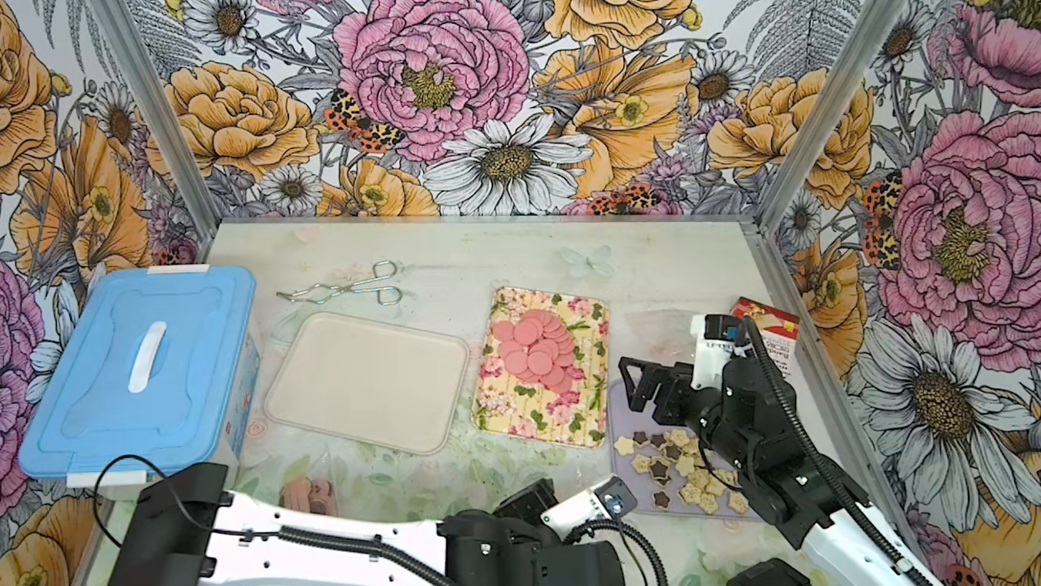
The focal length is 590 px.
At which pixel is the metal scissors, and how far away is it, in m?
(382, 272), 1.156 m
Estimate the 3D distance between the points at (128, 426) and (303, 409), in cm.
26.5
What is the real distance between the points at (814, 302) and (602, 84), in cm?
59.2
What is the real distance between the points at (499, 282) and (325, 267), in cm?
34.6
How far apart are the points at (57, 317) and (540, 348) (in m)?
0.73
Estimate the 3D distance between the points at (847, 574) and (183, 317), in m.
0.85
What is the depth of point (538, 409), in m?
0.96
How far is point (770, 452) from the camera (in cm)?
59.1
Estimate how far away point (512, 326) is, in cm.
105.8
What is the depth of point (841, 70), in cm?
99.2
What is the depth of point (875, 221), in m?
0.96
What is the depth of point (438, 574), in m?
0.46
